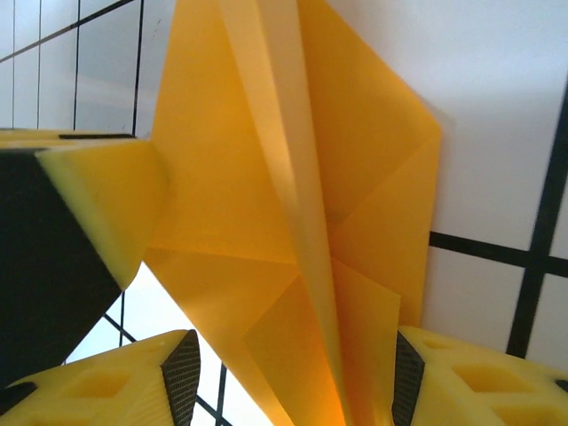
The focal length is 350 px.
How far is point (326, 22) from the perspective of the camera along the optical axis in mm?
105

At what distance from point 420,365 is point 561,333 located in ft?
0.11

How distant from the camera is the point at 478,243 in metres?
0.09

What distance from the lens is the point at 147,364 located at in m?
0.07

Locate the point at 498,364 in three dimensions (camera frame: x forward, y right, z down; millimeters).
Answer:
(68, 42, 29)

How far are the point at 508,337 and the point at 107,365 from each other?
9.0 centimetres

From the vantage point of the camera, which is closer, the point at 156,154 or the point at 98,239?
the point at 98,239

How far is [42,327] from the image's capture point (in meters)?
0.07

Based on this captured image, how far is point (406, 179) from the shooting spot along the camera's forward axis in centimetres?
9.6

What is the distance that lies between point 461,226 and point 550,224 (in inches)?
0.72

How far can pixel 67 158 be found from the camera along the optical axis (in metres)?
0.07

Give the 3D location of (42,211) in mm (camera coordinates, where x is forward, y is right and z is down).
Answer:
(67, -47, -1)

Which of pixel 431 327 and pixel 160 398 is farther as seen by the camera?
pixel 431 327

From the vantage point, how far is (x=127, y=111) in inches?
8.23

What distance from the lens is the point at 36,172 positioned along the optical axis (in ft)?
0.21

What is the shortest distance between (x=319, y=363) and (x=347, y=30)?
9.7 centimetres

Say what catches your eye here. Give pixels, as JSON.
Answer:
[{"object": "creased paper", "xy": [266, 177]}]

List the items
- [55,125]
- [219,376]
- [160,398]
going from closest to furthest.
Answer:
[160,398], [219,376], [55,125]
